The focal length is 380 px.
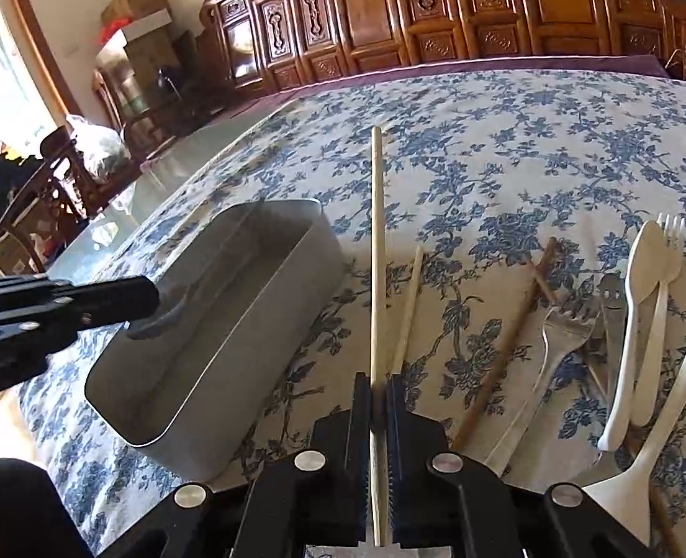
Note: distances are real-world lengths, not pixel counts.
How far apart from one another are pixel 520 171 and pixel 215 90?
1953 mm

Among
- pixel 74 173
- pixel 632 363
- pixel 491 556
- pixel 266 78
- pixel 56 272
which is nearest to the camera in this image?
pixel 491 556

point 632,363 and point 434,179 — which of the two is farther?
point 434,179

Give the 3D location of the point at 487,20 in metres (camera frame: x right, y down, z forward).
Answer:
(0.445, -0.847, 0.971)

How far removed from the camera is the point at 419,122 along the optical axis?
465 millimetres

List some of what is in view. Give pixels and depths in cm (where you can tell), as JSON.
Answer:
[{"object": "floral tablecloth", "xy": [566, 172], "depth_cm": 28.7}, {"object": "table", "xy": [597, 153], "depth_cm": 29.4}, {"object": "white ladle-style spoon", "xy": [665, 420], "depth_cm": 12.3}, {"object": "brown chopstick", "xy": [510, 340], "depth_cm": 19.7}, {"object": "white fork", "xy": [662, 302], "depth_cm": 16.3}, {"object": "grey metal tray", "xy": [231, 321]}]

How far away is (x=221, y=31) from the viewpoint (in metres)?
1.577

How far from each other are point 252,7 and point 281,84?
43.2cm

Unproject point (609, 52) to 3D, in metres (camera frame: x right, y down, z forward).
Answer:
(0.784, -0.705, 0.796)

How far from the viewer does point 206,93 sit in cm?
180.8

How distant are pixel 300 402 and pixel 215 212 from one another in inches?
13.24

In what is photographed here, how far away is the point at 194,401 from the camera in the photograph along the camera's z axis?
0.588 feet

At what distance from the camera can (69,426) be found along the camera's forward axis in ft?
0.918

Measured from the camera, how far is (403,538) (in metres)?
0.063

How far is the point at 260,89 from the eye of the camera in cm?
164.3

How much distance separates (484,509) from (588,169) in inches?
12.67

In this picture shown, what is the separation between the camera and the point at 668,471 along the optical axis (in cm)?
10.9

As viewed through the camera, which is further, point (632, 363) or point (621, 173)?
point (621, 173)
